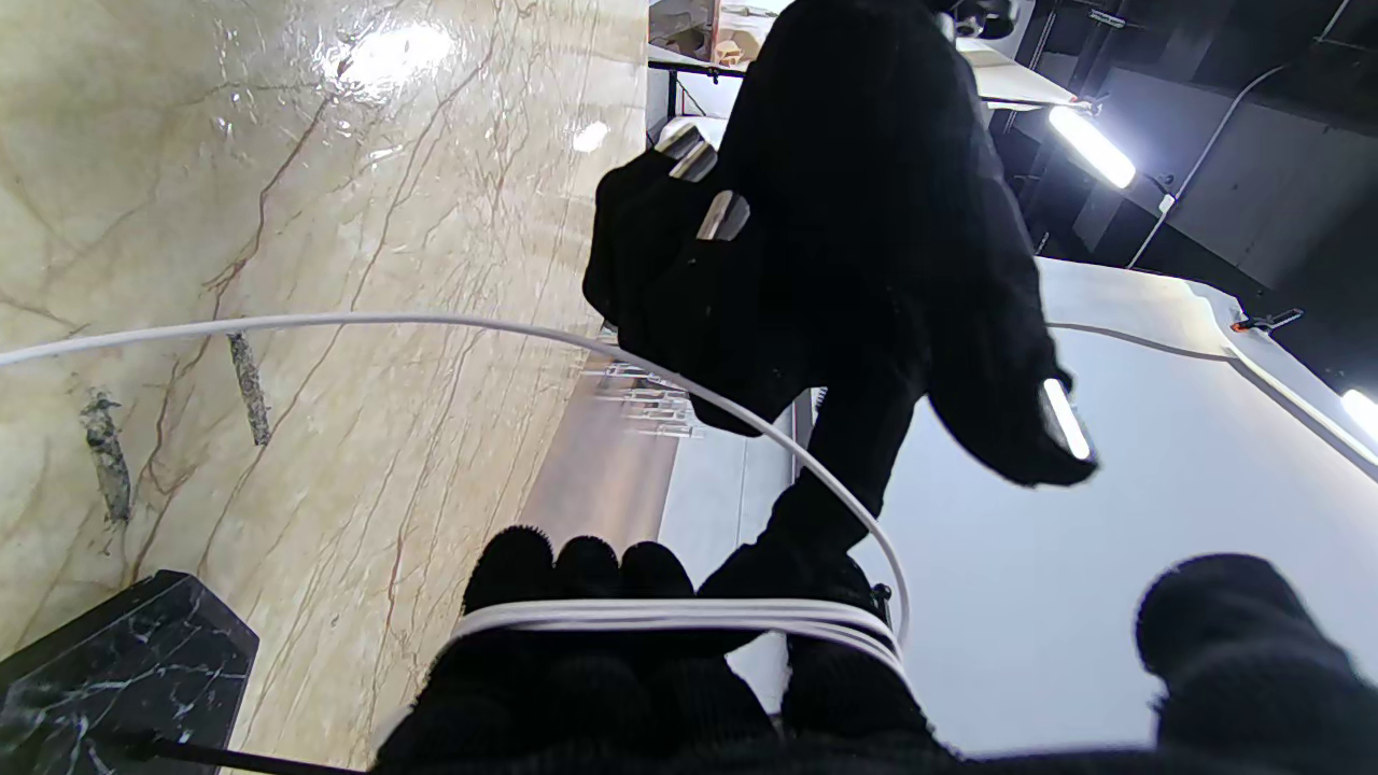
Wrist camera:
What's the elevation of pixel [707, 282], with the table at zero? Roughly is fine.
17 centimetres
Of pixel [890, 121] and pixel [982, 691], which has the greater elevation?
pixel [982, 691]
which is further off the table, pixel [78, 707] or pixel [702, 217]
pixel [702, 217]
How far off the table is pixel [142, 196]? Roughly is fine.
0 centimetres
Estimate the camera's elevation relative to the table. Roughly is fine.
17 centimetres
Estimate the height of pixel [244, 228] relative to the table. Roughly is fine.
0 centimetres
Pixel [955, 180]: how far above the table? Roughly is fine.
22 centimetres
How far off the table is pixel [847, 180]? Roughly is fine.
20 centimetres
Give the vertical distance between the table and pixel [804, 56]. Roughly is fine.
18 centimetres
